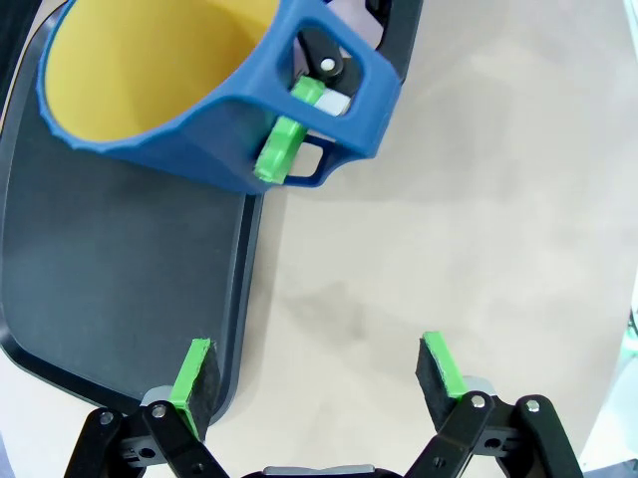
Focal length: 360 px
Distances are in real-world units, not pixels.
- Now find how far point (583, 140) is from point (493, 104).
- 8.2cm
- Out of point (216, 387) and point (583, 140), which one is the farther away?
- point (583, 140)
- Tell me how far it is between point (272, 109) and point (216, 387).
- 11.3cm
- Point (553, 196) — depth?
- 21.7cm
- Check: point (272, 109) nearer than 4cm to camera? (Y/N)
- N
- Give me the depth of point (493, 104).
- 21.8cm
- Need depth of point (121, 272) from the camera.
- 23.3cm
